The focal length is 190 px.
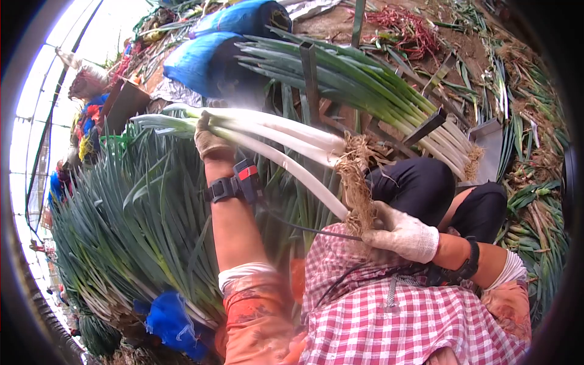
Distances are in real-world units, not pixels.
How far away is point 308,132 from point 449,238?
24.7cm

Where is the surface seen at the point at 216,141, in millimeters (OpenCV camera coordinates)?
(-135, -87, 307)

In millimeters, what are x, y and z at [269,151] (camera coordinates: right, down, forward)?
(-36, -61, 289)

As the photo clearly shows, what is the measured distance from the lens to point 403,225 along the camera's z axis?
0.215m

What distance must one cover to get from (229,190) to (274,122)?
12.9 centimetres

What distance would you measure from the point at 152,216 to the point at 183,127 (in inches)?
12.14

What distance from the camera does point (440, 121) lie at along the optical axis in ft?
0.933

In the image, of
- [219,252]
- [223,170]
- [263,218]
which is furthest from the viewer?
[263,218]

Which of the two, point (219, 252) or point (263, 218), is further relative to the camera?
point (263, 218)

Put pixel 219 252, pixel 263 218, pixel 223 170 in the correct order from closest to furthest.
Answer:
1. pixel 219 252
2. pixel 223 170
3. pixel 263 218

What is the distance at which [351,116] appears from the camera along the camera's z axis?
2.281ft

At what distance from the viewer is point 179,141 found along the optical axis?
591 mm

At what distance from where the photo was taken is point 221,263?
0.257m

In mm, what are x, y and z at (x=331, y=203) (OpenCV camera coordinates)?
(57, 19, 264)

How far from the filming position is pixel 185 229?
562mm

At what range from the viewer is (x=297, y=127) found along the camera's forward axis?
23.3 cm

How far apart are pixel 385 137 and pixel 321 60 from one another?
0.958 feet

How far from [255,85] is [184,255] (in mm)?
725

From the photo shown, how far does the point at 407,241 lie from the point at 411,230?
1.6 centimetres

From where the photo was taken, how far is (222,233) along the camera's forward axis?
0.861 feet

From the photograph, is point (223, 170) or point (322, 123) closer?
point (223, 170)

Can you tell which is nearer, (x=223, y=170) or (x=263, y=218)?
(x=223, y=170)

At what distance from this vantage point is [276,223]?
26.92 inches
